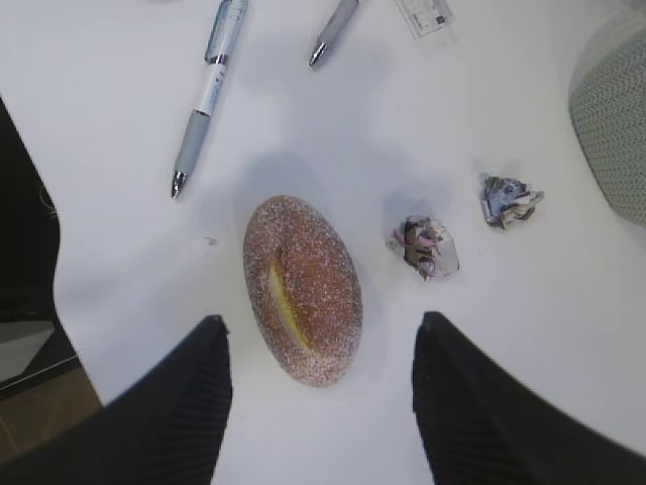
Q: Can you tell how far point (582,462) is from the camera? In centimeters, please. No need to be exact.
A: 6 cm
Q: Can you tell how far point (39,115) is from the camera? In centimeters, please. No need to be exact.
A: 30 cm
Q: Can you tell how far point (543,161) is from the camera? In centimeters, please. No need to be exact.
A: 37 cm
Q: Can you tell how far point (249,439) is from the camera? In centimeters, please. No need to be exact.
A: 31 cm
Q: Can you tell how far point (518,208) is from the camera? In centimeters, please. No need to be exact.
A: 34 cm
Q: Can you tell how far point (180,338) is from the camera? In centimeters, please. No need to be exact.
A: 30 cm
